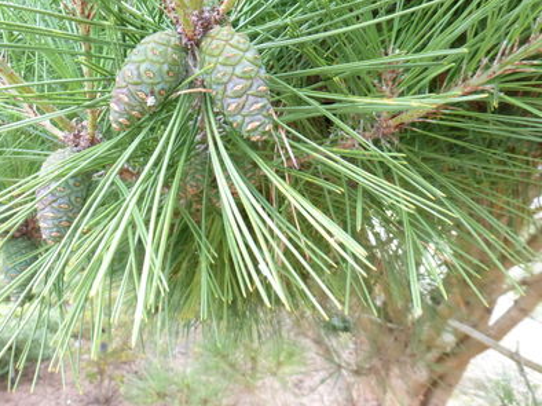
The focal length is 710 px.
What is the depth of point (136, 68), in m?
0.320
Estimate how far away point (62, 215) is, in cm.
38.3
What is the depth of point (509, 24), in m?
0.374
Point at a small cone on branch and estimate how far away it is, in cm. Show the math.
Position in the image: (237, 81)
Edges: (215, 28), (260, 139)
Apparent size = sqrt((260 - 215)^2 + (139 - 28)^2) = 120 px
Physical size ≈ 5.3 cm
Distance = focal length * physical size / apparent size = 710 * 5.3 / 120 = 31.4 cm
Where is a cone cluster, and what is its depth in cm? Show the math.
Position in the image: (215, 69)
Edges: (117, 75), (266, 81)
Apparent size = sqrt((266 - 117)^2 + (81 - 75)^2) = 149 px
Physical size ≈ 6.7 cm
Distance = focal length * physical size / apparent size = 710 * 6.7 / 149 = 31.9 cm
